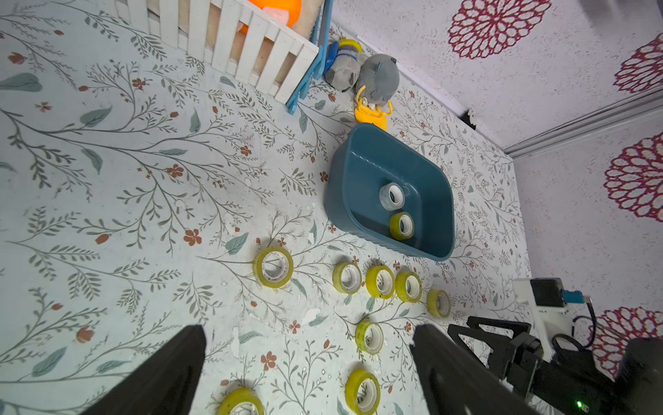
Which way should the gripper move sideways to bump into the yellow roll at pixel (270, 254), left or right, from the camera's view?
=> left
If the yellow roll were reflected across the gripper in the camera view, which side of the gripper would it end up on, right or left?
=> right
